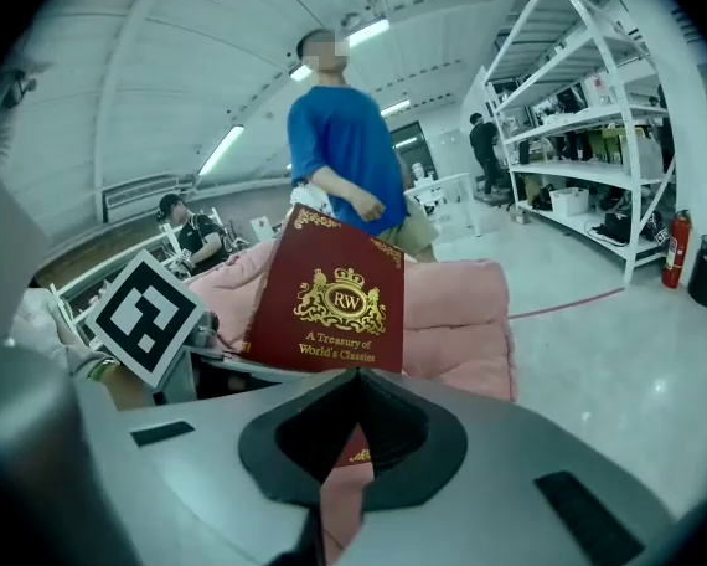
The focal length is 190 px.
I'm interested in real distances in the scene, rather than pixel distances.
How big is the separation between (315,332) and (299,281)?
0.169 ft

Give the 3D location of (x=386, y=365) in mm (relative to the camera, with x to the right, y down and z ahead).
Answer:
(35, 90, 194)

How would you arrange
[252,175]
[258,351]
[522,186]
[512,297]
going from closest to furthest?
[258,351] < [512,297] < [522,186] < [252,175]

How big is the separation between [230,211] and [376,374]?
194.10 inches

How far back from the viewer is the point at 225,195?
3.737 m

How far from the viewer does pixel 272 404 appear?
65mm

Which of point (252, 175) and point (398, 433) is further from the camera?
point (252, 175)

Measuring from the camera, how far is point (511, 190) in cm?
222.7

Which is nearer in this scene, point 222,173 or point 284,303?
point 284,303

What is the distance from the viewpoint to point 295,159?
64.7 centimetres

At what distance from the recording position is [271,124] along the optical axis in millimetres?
2673

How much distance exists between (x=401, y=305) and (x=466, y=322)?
30.9cm

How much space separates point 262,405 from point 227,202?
16.627 ft

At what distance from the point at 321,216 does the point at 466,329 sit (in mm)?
430

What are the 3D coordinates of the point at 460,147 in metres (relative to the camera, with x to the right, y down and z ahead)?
(2.699, -3.468, 3.712)

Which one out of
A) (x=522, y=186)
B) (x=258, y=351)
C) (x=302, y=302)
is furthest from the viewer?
(x=522, y=186)

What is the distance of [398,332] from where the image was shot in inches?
8.43

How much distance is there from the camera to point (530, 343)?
2.313 ft

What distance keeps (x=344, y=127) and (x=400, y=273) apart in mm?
734

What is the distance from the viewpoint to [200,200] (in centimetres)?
331.0

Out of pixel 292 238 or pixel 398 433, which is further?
pixel 292 238

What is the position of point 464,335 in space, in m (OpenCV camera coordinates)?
(0.273, 0.131, 0.411)

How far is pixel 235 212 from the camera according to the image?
3825 millimetres
